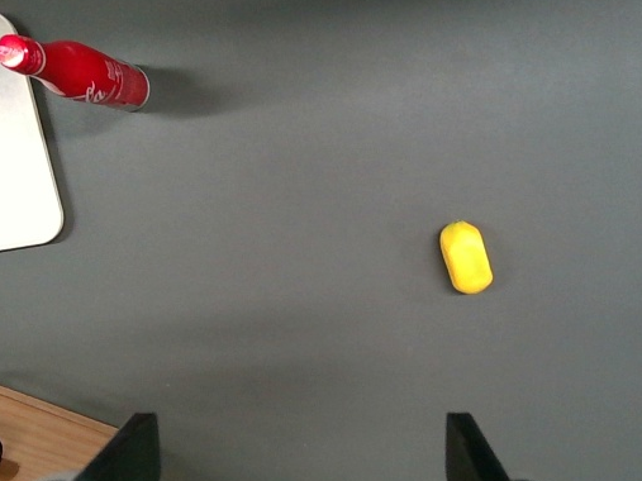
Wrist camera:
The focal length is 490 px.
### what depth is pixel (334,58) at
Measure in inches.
Roughly 21.3 in.

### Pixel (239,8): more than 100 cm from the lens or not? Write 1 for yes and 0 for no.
0

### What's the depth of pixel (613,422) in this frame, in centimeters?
Roughly 58.2 cm.

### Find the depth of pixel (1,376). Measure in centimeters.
Roughly 63.0 cm.

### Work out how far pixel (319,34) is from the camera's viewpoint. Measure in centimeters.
Roughly 53.9 cm.

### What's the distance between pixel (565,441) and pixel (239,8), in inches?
Roughly 25.2 in.

